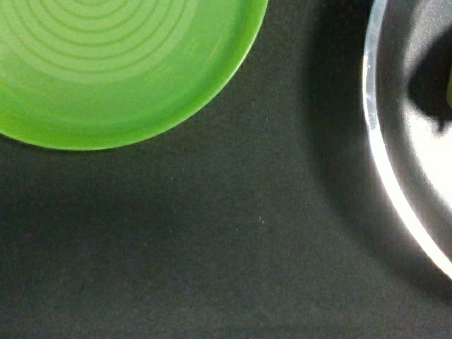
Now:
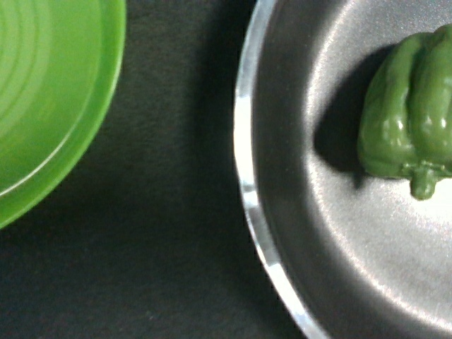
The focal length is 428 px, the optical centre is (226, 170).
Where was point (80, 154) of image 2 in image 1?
[225, 80]
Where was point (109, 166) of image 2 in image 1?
[235, 97]
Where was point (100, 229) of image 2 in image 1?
[224, 149]
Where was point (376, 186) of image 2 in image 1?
out of view
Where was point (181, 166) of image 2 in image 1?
[295, 102]
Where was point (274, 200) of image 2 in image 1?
[384, 125]
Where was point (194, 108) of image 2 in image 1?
[309, 55]
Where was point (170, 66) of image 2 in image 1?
[292, 19]
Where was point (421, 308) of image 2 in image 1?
out of view
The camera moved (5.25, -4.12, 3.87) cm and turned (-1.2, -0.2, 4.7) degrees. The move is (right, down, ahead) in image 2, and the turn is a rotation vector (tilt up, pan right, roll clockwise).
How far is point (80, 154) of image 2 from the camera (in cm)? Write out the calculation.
In image 1: (225, 80)
Lens distortion: small
Corrected for the turn = (225, 80) rotated by (1.2, 0.2, -4.7) degrees = (219, 71)
Parallax in x = 219 - 80 = 139 px
Pixels from centre = 219 - 226 = -7 px
Depth = (focal length * move right - pixels from centre * move ahead) / parallax = (428 * 5.25 - (-7) * 3.87) / 139 = (2247 - (-27.09)) / 139 = 2274.09 / 139 = 16.4 cm
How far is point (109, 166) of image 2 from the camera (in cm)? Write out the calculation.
In image 1: (235, 97)
Lens distortion: small
Corrected for the turn = (235, 97) rotated by (1.2, 0.2, -4.7) degrees = (230, 87)
Parallax in x = 230 - 109 = 121 px
Pixels from centre = 230 - 226 = 4 px
Depth = (focal length * move right - pixels from centre * move ahead) / parallax = (428 * 5.25 - 4 * 3.87) / 121 = (2247 - 15.48) / 121 = 2231.52 / 121 = 18.4 cm
